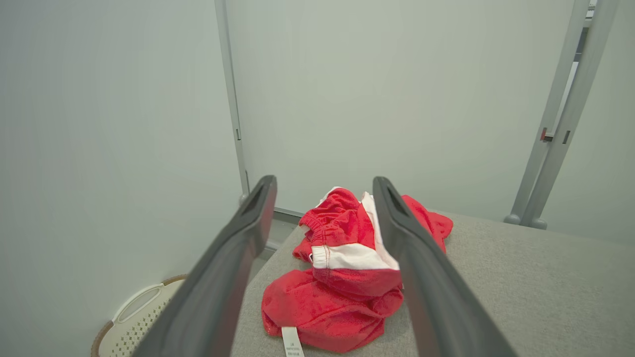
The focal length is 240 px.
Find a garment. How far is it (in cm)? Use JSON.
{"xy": [336, 299], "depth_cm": 24.1}
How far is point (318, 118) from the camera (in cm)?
80.9
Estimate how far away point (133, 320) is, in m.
0.496
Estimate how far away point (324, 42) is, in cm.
71.4
